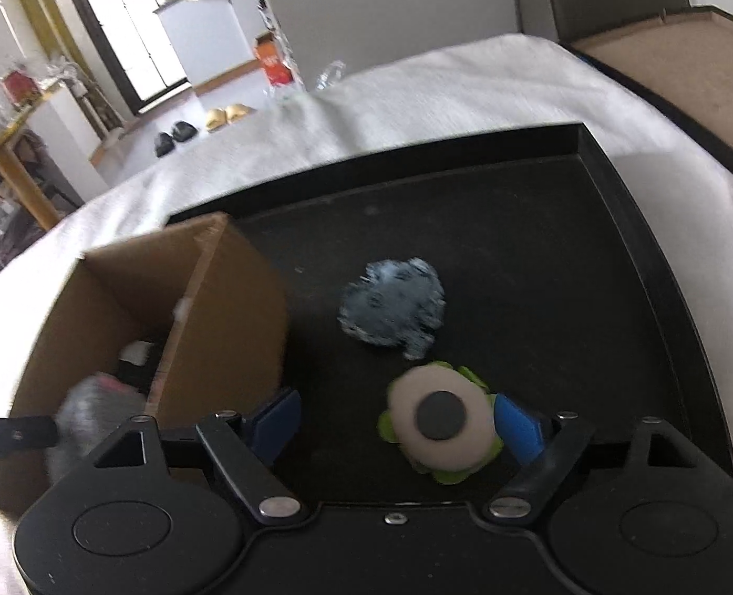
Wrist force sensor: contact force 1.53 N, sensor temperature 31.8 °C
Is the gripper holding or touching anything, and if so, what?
The gripper's blue-tipped fingers are open around a round beige and green item, but it doesn't look firmly gripped.
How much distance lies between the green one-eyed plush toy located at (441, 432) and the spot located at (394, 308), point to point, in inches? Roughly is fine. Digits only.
3
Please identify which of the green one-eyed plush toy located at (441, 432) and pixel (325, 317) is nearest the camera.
green one-eyed plush toy located at (441, 432)
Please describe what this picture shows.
A gripper with blue fingertips reaches over a black tray that holds a fuzzy blue-grey item, a round beige and green item with a dark circle in its middle, and an open cardboard box, all on a white cloth with a room behind.
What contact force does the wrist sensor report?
The wrist sensor reports a contact force of 1.53 N.
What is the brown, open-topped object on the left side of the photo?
A cardboard box
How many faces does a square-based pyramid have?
A square-based pyramid has five faces.
